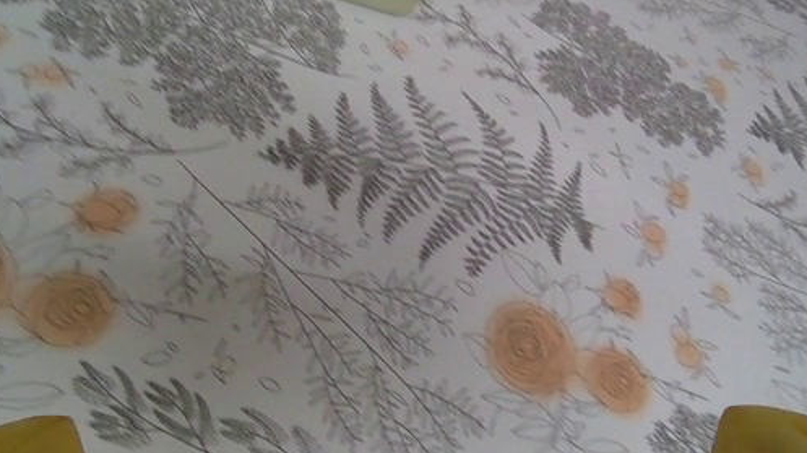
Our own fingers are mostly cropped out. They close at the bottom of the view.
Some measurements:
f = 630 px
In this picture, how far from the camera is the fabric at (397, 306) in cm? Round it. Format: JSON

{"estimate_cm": 25}

